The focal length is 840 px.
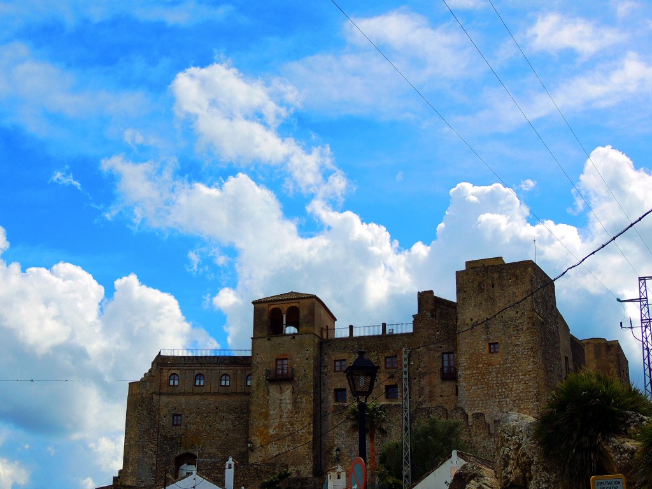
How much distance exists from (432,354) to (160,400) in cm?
1881

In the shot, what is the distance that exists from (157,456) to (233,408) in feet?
18.9

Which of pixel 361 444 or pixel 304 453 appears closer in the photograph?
pixel 361 444

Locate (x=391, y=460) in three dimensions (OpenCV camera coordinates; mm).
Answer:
(3348, 10981, 42594)

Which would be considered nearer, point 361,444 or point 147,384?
point 361,444

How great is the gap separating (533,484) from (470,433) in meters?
25.0

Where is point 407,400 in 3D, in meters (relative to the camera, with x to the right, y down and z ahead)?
(3.42, 6.51, 35.06)

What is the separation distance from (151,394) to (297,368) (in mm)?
10792

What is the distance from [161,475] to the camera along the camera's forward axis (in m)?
53.8

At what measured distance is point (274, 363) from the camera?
52438 mm

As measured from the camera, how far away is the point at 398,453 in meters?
42.4

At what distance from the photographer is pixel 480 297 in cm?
4656

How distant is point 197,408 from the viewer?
55.4 metres

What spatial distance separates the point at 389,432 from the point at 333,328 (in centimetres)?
988

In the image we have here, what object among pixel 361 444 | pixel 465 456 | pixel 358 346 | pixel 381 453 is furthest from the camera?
pixel 358 346

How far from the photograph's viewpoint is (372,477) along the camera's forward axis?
41.8m

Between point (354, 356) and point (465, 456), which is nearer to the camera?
point (465, 456)

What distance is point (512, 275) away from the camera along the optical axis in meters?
45.9

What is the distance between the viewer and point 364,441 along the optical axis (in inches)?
658

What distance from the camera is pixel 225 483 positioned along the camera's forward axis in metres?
44.9

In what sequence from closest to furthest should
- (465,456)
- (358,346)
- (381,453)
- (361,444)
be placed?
(361,444), (465,456), (381,453), (358,346)

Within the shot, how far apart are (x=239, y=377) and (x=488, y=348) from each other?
59.4 feet

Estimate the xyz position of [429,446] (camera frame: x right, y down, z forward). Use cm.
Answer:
(521, 1018, 4222)
